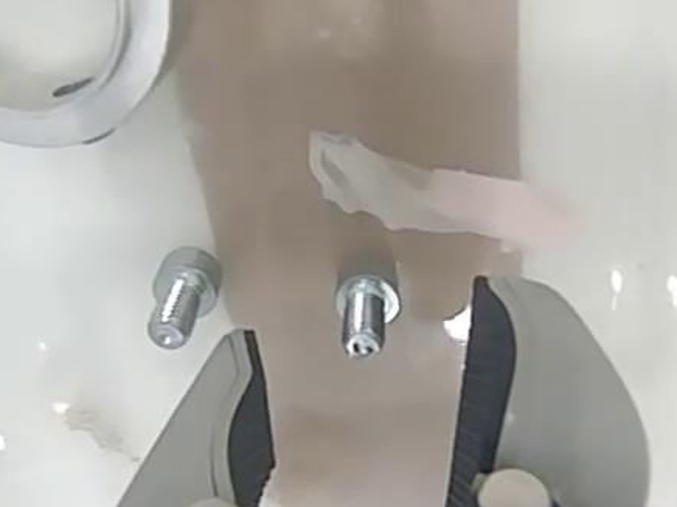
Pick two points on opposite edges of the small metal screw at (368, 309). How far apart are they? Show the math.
True size ≈ 1.6 cm
Edge pixels: (368, 273), (368, 355)
Size in pixels = 355 − 273 = 82 px
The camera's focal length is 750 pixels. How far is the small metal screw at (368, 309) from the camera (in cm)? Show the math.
Depth = focal length × true size ÷ size in pixels = 750 × 1.6 ÷ 82 = 14.6 cm
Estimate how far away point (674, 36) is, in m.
0.121
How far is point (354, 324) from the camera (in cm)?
14.4
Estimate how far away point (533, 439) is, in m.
0.100
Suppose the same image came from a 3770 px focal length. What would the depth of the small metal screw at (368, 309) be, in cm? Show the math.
Depth = focal length × true size ÷ size in pixels = 3770 × 1.6 ÷ 82 = 73.6 cm
